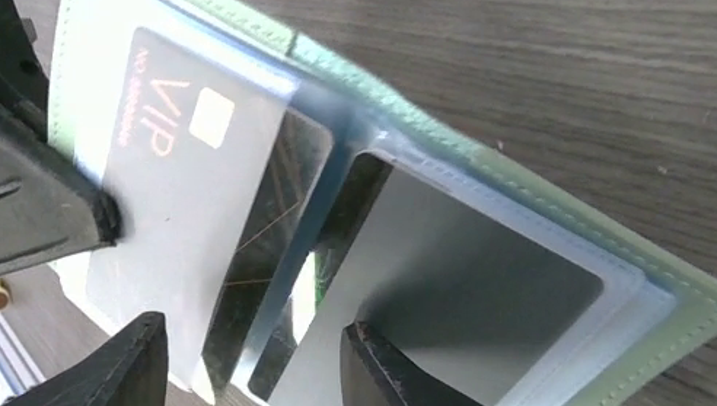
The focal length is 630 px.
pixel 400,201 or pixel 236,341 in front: pixel 400,201
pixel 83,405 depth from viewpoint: 8.2 centimeters
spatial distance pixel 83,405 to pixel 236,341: 7.6 centimeters
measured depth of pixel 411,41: 21.4 centimeters
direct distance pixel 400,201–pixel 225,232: 4.3 centimeters
